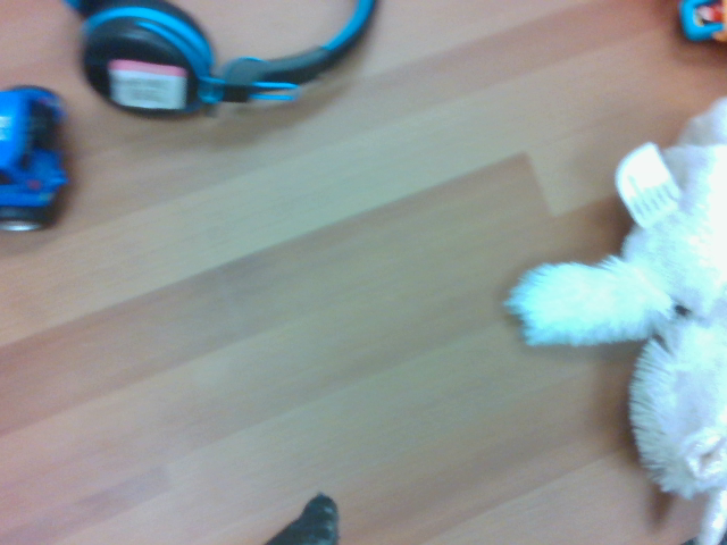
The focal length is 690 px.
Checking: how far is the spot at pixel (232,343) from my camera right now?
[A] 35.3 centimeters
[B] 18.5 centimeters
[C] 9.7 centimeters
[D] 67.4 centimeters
[A] 35.3 centimeters
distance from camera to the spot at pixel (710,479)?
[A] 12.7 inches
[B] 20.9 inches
[A] 12.7 inches
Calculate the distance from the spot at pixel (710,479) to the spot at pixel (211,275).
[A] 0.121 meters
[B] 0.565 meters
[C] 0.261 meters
[C] 0.261 meters
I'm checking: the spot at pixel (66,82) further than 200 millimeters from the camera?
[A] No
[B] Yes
[B] Yes
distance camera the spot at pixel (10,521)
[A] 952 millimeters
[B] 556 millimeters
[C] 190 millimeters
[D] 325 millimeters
[D] 325 millimeters
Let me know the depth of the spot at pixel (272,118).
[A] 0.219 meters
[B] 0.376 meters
[B] 0.376 meters
